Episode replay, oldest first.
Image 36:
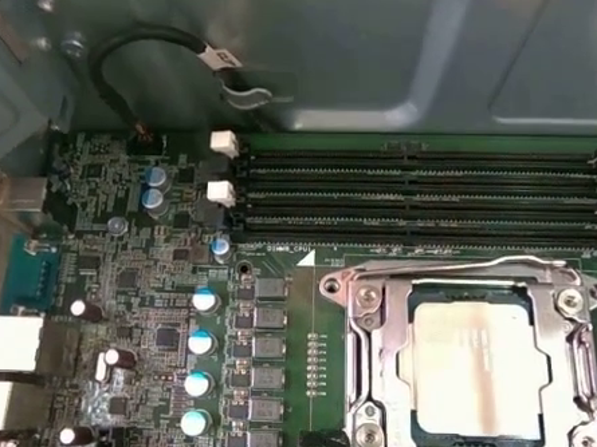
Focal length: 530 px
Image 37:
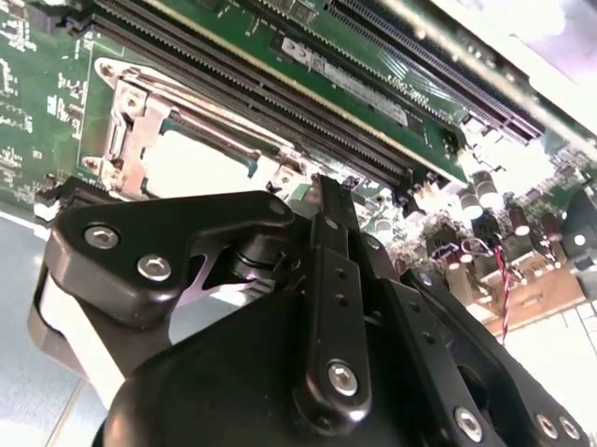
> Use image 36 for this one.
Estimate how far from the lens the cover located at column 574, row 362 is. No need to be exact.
17 centimetres
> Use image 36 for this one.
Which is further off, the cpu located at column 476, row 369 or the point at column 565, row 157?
The point at column 565, row 157
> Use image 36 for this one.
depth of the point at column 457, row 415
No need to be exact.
17 centimetres
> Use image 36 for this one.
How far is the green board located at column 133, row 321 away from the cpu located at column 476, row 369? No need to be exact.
12 centimetres
